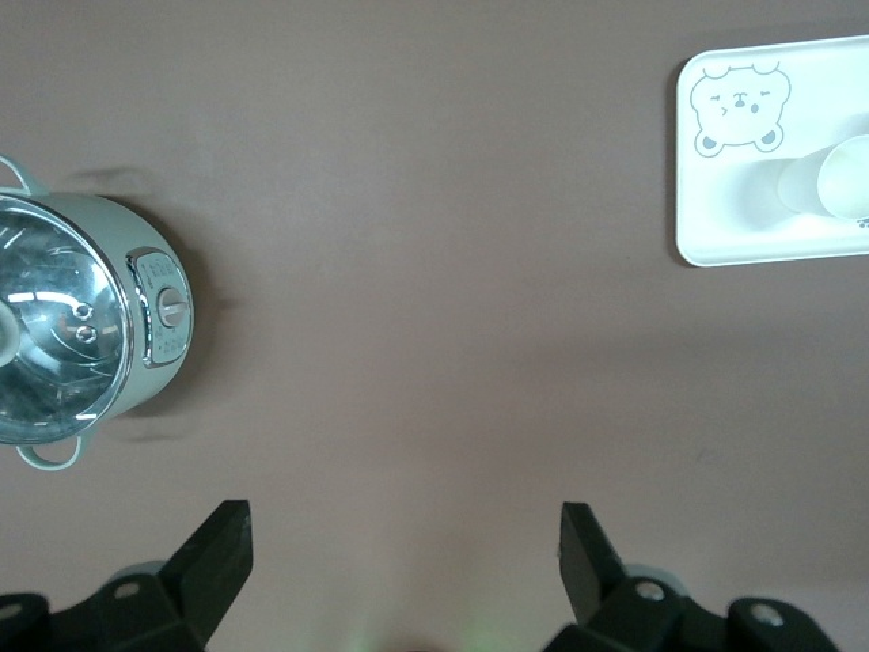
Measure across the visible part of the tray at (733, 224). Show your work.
Real span ≈ 22.1 cm
Edges: (772, 45), (772, 260)
Span in the image = 260 − 45 = 215 px
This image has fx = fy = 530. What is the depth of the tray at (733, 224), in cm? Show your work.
Depth = focal length × real span / span in the image = 530 × 22.1 / 215 = 54.5 cm
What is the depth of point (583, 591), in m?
0.126
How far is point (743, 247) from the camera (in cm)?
58.0
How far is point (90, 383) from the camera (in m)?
0.546
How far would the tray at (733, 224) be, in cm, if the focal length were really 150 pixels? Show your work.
Depth = focal length × real span / span in the image = 150 × 22.1 / 215 = 15.4 cm
